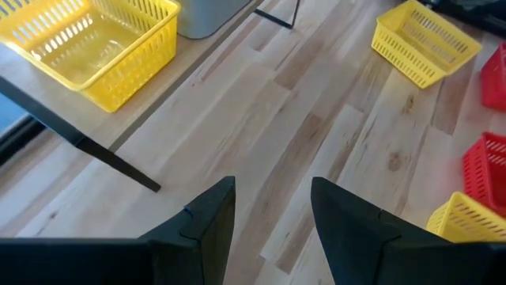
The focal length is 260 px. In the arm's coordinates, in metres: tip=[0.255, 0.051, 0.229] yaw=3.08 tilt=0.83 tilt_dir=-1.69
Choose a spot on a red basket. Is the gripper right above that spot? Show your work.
Red basket: at (485, 155)
Where the gripper would land: (251, 248)
Offset right in the image ≈ 0.315 m
Offset up in the image ≈ 0.111 m
Image right, in the arm's axes = (cos(yaw), sin(yaw)) = (cos(3.08), sin(3.08)) = (-0.998, 0.062)
Image up, in the arm's axes = (-sin(yaw), cos(yaw)) = (-0.062, -0.998)
Move = offset right × image right + offset up × image up = 0.315 × (-0.998, 0.062) + 0.111 × (-0.062, -0.998) = (-0.321, -0.091) m
New position = tip + move = (0.255, 0.051) + (-0.321, -0.091) = (-0.066, -0.040) m
Distance to move = √((-0.321)² + (-0.091)²) = 0.334 m
Lined up (within 0.02 m)? 0.334 ≥ 0.02, so no
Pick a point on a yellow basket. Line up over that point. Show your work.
Yellow basket: at (99, 43)
Where the gripper would land: (251, 248)
Offset right in the image ≈ -0.168 m
Offset up in the image ≈ 0.184 m
Image right, in the arm's axes = (cos(yaw), sin(yaw)) = (cos(3.08), sin(3.08)) = (-0.998, 0.062)
Image up, in the arm's axes = (-sin(yaw), cos(yaw)) = (-0.062, -0.998)
Move = offset right × image right + offset up × image up = -0.168 × (-0.998, 0.062) + 0.184 × (-0.062, -0.998) = (0.156, -0.194) m
New position = tip + move = (0.255, 0.051) + (0.156, -0.194) = (0.411, -0.143) m
Distance to move = √(0.156² + (-0.194)²) = 0.249 m
Lined up to begin with (within 0.02 m)? 0.249 ≥ 0.02, so no
